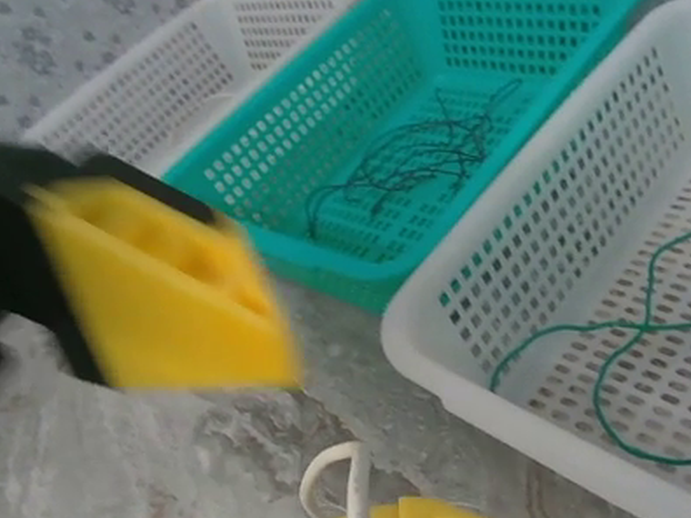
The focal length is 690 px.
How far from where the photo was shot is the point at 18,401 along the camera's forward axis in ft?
1.92

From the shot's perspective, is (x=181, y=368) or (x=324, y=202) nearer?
(x=181, y=368)

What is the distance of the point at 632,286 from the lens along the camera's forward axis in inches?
16.79

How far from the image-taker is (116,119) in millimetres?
769

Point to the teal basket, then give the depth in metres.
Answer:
[529, 4], 0.586 metres

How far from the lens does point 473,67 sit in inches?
26.21

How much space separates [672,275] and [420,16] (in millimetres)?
372

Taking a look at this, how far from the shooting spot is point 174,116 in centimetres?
81.2

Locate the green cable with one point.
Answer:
[651,324]

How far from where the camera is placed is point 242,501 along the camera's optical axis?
0.43 meters

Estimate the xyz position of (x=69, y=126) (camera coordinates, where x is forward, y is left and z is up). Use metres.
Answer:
(0.737, 0.289, 0.138)

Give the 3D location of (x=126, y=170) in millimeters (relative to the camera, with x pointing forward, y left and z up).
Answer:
(165, 51, 21)

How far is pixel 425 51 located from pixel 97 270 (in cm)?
58.3

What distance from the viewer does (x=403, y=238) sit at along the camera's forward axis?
1.787 feet

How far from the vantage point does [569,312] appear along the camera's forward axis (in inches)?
16.71

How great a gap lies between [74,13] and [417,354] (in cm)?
59.9

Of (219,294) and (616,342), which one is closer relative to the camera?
(219,294)

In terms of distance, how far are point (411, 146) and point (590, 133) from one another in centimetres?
23.0

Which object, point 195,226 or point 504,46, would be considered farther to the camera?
point 504,46
